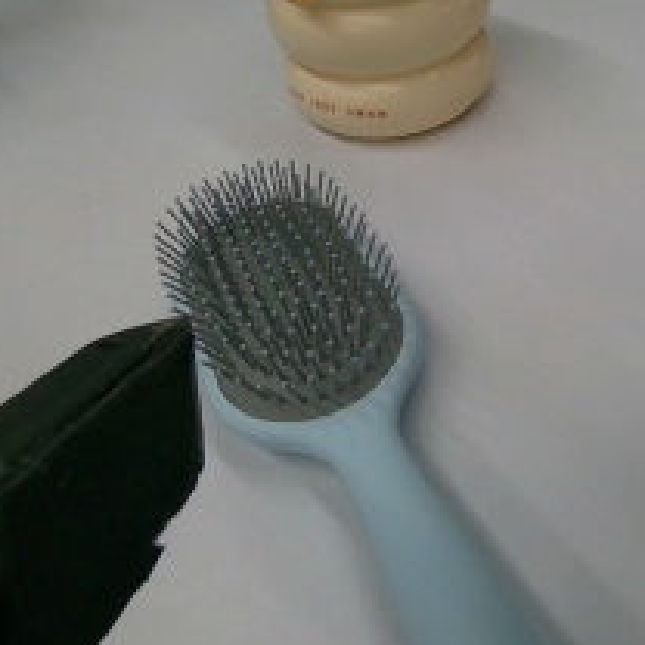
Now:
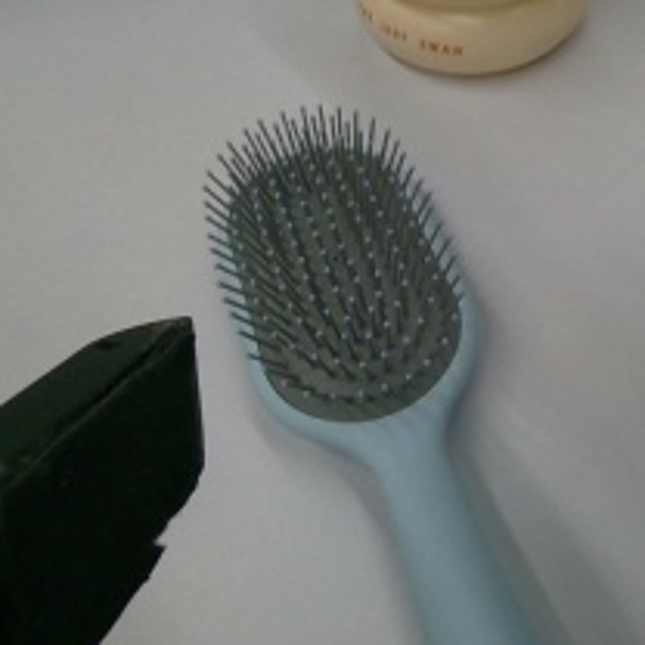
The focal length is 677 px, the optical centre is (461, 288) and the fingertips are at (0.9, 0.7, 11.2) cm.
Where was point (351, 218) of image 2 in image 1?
[297, 248]
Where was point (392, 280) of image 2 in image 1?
[336, 294]
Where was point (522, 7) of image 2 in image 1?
[434, 72]
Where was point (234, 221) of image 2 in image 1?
[186, 264]
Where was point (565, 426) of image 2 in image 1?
[516, 409]
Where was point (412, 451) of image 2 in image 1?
[367, 439]
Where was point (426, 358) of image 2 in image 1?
[372, 354]
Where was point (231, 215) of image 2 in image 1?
[181, 259]
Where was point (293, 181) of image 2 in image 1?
[239, 225]
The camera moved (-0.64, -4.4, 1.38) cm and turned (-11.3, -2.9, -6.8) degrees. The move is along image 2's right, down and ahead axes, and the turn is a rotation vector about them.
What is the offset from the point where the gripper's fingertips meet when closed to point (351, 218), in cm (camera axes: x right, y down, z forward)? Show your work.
Same point in image 1: (297, 248)
Lens distortion: small
With the camera's turn undone = (297, 248) rotated by (11.3, 2.9, 6.8) degrees = (342, 94)
Shift in y = 94 − 218 = -124 px
Pixels from centre = 94 − 288 = -194 px
Depth = (focal length × move down − pixels from centre × move ahead) ÷ shift = (677 × (-4.4) − (-194) × 1.38) ÷ (-124) = (-2978.8 − (-267.72)) ÷ (-124) = -2711.08 ÷ (-124) = 21.9 cm
Right of the camera = (x − centre x) × depth ÷ focal length = (351 − 461) × 21.9 ÷ 677 = -3.6 cm
Down from the camera = (y − centre y) × depth ÷ focal length = (218 − 288) × 21.9 ÷ 677 = -2.3 cm
From the fingertips = (right, down, depth) − fingertips = (-3.6, -2.3, 21.9) − (0.9, 0.7, 11.2) = (-4.5, -3.0, 10.7) cm
Between the fingers? no
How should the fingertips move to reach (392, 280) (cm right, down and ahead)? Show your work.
Same point in image 1: (336, 294)
Lens distortion: small
With the camera's turn undone = (336, 294) rotated by (11.3, 2.9, 6.8) degrees = (377, 147)
Shift in y = 147 − 280 = -133 px
Pixels from centre = 147 − 288 = -141 px
Depth = (focal length × move down − pixels from centre × move ahead) ÷ shift = (677 × (-4.4) − (-141) × 1.38) ÷ (-133) = (-2978.8 − (-194.58)) ÷ (-133) = -2784.22 ÷ (-133) = 20.9 cm
Right of the camera = (x − centre x) × depth ÷ focal length = (392 − 461) × 20.9 ÷ 677 = -2.1 cm
Down from the camera = (y − centre y) × depth ÷ focal length = (280 − 288) × 20.9 ÷ 677 = -0.2 cm
From the fingertips = (right, down, depth) − fingertips = (-2.1, -0.2, 20.9) − (0.9, 0.7, 11.2) = (-3.0, -0.9, 9.7) cm
Between the fingers? no
